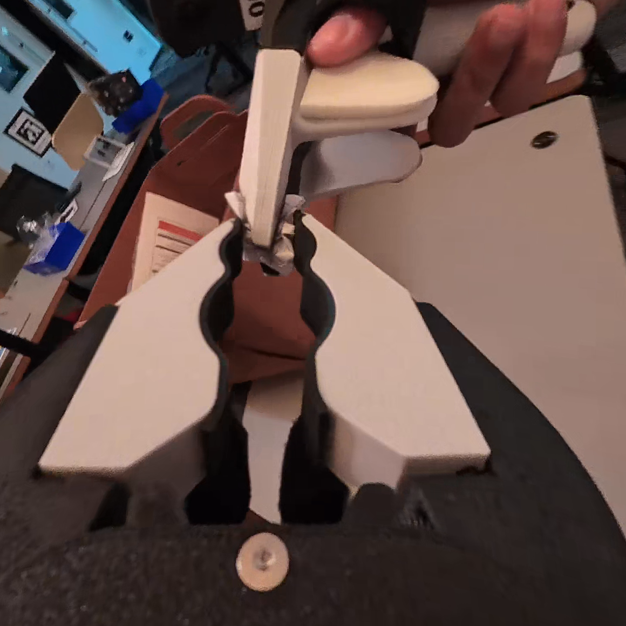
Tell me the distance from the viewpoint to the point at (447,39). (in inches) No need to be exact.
7 inches
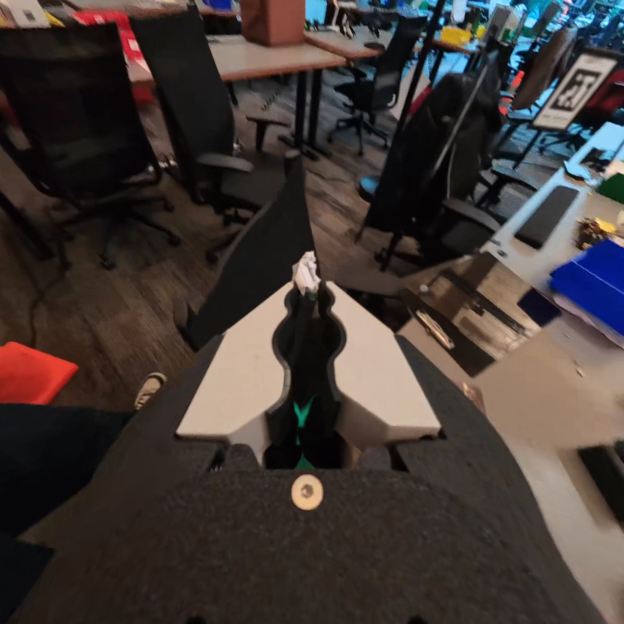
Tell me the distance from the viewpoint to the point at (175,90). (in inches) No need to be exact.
41 inches
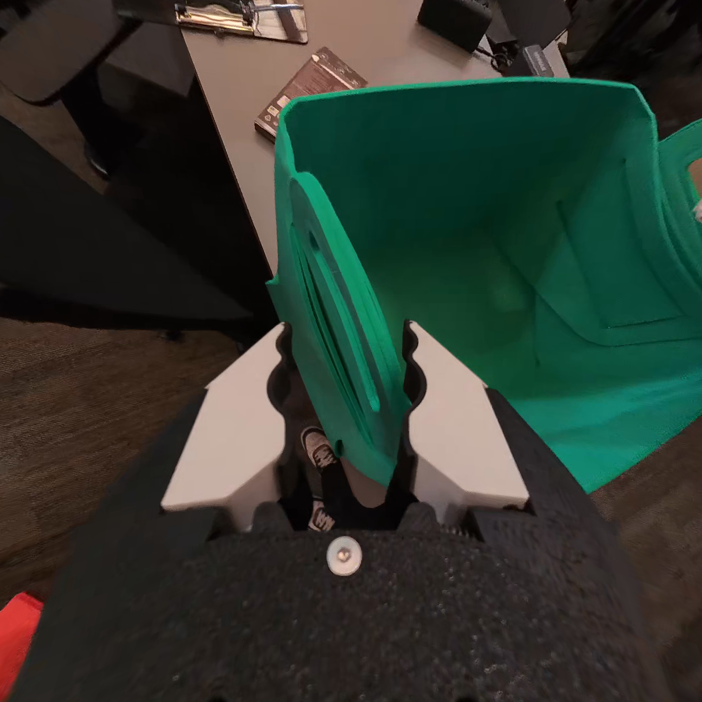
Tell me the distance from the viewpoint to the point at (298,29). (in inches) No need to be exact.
20 inches
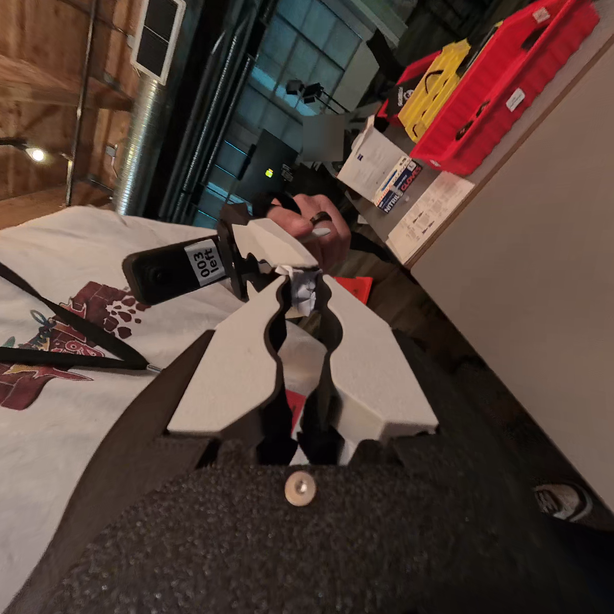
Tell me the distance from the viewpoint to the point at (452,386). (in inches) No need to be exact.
3 inches
